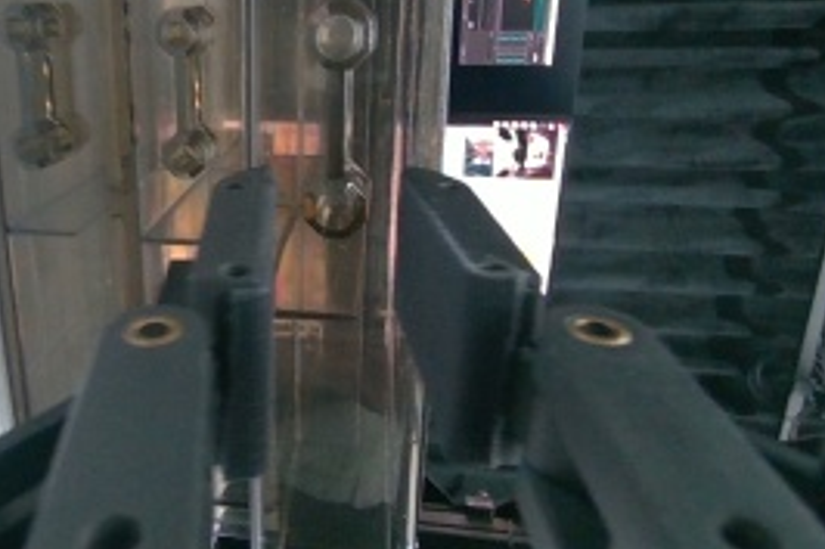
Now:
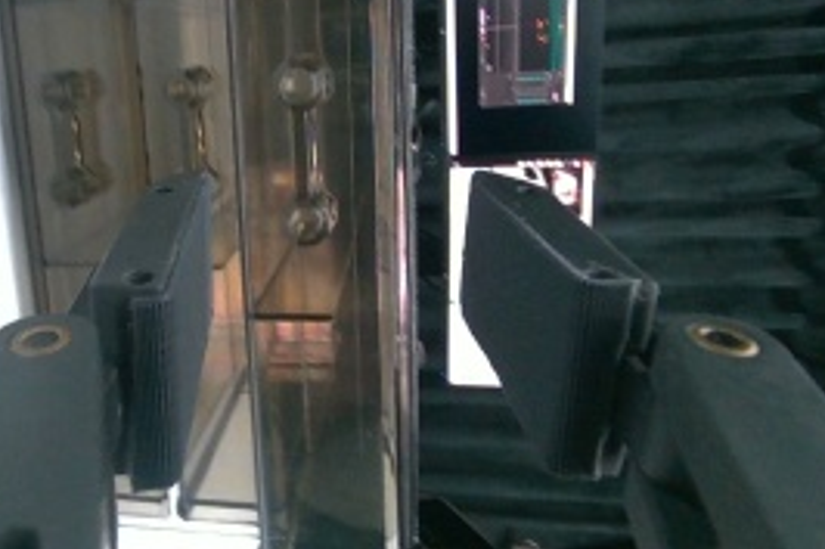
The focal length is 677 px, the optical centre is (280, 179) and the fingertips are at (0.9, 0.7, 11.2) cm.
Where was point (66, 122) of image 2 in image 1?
[36, 65]
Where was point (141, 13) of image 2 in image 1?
out of view
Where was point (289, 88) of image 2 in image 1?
[325, 40]
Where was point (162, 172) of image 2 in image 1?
[148, 130]
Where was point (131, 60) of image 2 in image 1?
out of view
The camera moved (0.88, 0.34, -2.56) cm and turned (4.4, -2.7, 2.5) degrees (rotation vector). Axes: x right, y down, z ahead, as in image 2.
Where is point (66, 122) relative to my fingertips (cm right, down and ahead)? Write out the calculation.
Same point in image 1: (36, 65)
Lens distortion: small
Corrected for the turn = (36, 65) rotated by (-4.4, 2.7, -2.5) degrees = (70, 129)
Disparity in y = 129 - 122 = 7 px, too small to triangulate
Estimated depth ~ 17.6 cm
Right of the camera = (x - centre x) * depth / focal length = (66 - 280) * 17.6 / 677 = -5.6 cm
Down from the camera = (y - centre y) * depth / focal length = (122 - 179) * 17.6 / 677 = -1.5 cm
Offset = (right, down, depth) - fingertips = (-5.6, -1.5, 17.6) - (0.9, 0.7, 11.2) = (-6.5, -2.2, 6.4) cm
Between the fingers? no
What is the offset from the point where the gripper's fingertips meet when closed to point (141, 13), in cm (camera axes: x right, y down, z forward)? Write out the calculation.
Same point in image 1: out of view, so can't triangulate
Estimated depth ~ 16.8 cm
Right of the camera = (x - centre x) * depth / focal length = (141 - 280) * 16.8 / 677 = -3.4 cm
Down from the camera = (y - centre y) * depth / focal length = (13 - 179) * 16.8 / 677 = -4.1 cm
Offset = (right, down, depth) - fingertips = (-3.4, -4.1, 16.8) - (0.9, 0.7, 11.2) = (-4.3, -4.8, 5.6) cm
Between the fingers? no
